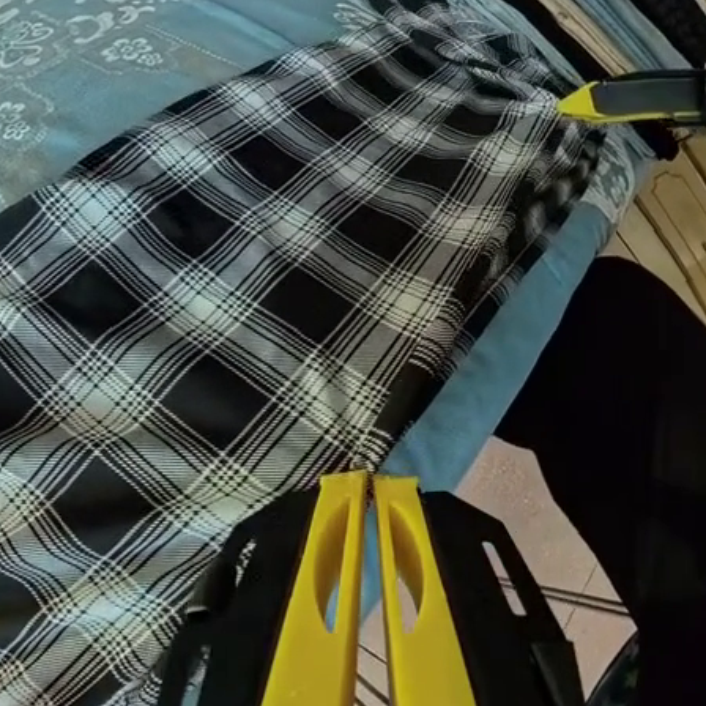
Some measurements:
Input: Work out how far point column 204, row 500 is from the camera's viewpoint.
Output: roughly 192 mm
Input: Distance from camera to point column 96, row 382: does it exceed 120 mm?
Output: yes
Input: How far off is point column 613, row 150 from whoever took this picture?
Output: roughly 469 mm
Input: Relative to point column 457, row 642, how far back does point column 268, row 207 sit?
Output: roughly 202 mm
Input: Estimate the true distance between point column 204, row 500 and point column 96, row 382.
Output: roughly 79 mm
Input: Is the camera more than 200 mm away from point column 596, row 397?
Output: yes
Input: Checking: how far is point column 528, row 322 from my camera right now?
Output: roughly 303 mm
